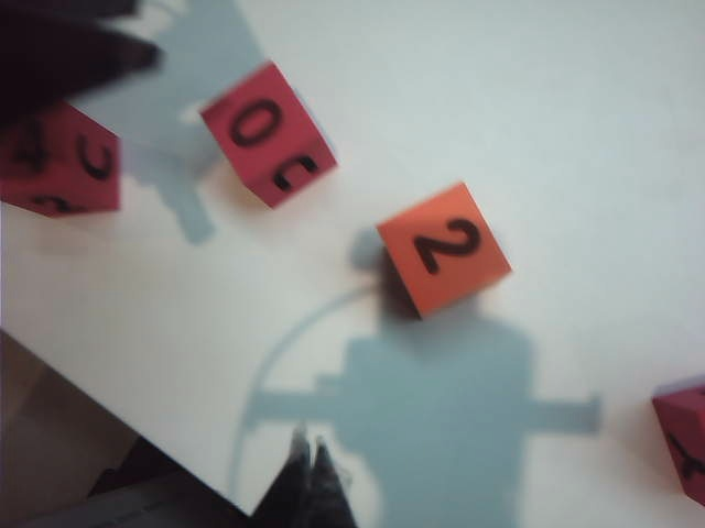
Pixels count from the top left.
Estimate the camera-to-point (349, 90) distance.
0.324 meters.
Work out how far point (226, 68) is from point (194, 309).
0.163 meters.
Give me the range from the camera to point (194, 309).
0.318 meters.
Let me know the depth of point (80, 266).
0.333 meters.
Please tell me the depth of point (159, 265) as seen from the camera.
0.326 meters.
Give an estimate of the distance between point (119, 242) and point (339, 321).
0.157 meters.
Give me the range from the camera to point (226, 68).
0.339 meters.
